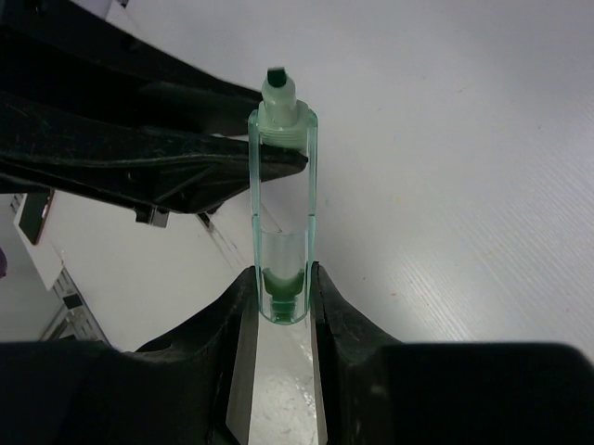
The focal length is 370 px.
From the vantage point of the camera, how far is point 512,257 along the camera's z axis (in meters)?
0.342

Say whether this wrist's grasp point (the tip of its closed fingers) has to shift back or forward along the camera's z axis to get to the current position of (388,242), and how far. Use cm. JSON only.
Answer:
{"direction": "forward", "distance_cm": 25.4}

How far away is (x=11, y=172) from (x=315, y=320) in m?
0.143

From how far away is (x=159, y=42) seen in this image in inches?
21.45

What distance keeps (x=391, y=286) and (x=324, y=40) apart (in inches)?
11.28

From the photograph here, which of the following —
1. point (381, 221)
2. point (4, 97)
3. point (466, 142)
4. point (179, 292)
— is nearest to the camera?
point (4, 97)

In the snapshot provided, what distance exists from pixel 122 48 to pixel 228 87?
0.145ft

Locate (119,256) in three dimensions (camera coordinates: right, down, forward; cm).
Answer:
(-33.6, 5.8, 68.2)

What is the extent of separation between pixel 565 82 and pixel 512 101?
39 millimetres

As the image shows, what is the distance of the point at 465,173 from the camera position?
35.4cm

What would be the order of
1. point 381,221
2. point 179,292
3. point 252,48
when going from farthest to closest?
1. point 179,292
2. point 252,48
3. point 381,221

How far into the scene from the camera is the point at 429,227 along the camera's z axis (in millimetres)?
378

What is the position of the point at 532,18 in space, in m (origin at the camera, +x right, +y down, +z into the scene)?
(0.200, -0.177, 0.310)

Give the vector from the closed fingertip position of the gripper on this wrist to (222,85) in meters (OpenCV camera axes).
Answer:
(-0.027, -0.078, 0.006)

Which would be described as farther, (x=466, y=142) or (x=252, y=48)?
(x=252, y=48)

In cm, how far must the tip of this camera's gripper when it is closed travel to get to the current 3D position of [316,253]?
30.5

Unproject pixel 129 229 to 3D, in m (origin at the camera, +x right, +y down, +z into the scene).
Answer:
(-0.303, 0.008, 0.654)

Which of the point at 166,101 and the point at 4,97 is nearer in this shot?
the point at 4,97

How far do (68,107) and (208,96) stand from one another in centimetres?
5.6

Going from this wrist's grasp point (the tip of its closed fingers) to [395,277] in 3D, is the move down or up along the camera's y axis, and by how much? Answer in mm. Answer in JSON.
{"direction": "down", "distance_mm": 39}

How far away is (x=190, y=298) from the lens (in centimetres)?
59.2

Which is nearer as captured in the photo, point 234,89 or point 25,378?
point 25,378

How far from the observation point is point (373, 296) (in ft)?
1.378

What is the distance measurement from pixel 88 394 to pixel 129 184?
148 millimetres

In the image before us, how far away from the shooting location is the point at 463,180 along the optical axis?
1.166 feet

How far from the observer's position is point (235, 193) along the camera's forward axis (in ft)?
0.623

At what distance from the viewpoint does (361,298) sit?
1.406 ft
